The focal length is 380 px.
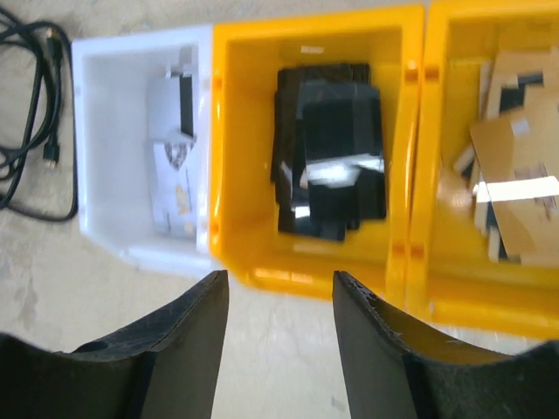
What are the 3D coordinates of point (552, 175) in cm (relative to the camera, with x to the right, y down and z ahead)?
(15.5, -1.9, 21.2)

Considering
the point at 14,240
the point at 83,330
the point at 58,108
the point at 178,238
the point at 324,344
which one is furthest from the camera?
the point at 14,240

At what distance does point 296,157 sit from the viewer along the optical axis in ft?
0.890

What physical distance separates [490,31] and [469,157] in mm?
75

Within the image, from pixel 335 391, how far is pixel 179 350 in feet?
0.878

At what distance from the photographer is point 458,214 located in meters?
0.246

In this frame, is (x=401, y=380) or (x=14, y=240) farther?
(x=14, y=240)

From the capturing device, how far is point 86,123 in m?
0.275

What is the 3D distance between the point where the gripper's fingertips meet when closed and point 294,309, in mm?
172

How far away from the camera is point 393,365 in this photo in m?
0.065

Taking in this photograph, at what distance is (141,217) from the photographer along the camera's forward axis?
1.081 ft

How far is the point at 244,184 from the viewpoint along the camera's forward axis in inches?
9.91

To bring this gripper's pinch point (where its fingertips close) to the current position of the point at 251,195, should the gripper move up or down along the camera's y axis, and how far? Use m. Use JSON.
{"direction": "up", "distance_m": 0.038}

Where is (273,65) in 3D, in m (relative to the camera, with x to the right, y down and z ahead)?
(-0.004, -0.096, 0.255)

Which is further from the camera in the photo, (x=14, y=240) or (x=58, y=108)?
(x=14, y=240)

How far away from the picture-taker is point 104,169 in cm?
29.1

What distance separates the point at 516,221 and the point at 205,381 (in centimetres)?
20.5

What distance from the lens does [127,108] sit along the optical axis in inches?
12.01

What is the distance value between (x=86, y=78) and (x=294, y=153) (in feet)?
0.516

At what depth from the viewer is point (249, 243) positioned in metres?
0.265

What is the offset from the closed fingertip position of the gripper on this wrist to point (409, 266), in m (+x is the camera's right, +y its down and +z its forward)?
(0.066, 0.001, 0.044)

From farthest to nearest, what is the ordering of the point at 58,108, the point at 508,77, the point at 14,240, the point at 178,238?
the point at 14,240 → the point at 58,108 → the point at 178,238 → the point at 508,77

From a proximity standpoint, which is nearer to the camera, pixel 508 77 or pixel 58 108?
pixel 508 77

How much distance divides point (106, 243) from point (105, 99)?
111 mm

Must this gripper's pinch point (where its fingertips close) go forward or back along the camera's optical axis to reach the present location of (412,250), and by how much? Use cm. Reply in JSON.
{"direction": "forward", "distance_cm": 4.2}

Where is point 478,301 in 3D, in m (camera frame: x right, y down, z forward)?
(0.115, 0.054, 0.217)

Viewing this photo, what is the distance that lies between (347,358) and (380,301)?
0.064 feet
